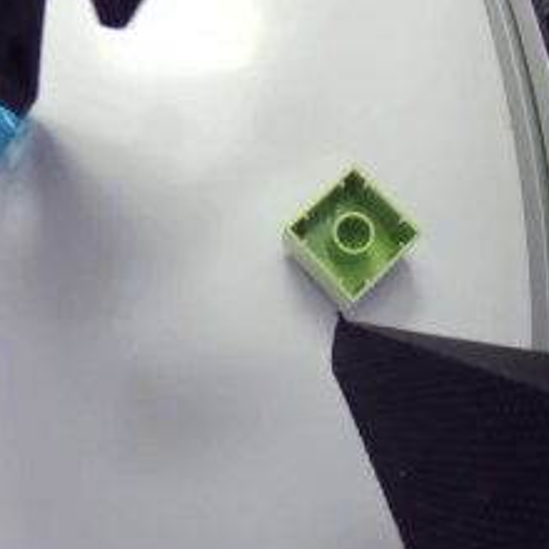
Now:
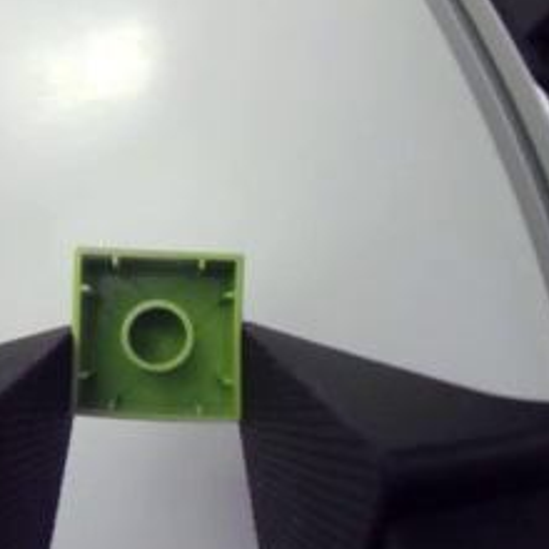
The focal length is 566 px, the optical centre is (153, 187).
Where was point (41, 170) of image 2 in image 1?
[102, 43]
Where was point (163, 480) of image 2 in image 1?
[128, 326]
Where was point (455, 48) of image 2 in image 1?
[494, 29]
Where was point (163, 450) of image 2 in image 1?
[136, 298]
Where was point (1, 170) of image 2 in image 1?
[68, 37]
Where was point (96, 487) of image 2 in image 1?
[67, 318]
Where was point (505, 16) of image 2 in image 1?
out of view
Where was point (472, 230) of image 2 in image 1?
[468, 186]
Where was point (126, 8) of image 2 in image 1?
out of view
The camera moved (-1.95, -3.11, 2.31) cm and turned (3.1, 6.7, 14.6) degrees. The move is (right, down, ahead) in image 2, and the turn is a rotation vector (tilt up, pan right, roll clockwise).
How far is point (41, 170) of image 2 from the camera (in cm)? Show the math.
Same point in image 1: (102, 43)
Lens distortion: small
Without the rotation = (102, 43) rotated by (-3.1, -6.7, -14.6) degrees = (5, 98)
Shift in y = 98 - 170 = -72 px
Pixels from centre = 98 - 187 = -89 px
Depth = (focal length * move down - pixels from centre * move ahead) / shift = (566 * (-3.11) - (-89) * 2.31) / (-72) = (-1760.26 - (-205.59)) / (-72) = -1554.67 / (-72) = 21.6 cm
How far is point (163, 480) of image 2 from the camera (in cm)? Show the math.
Same point in image 1: (128, 326)
Lens distortion: too large to triangulate
Estimated depth: about 16.0 cm
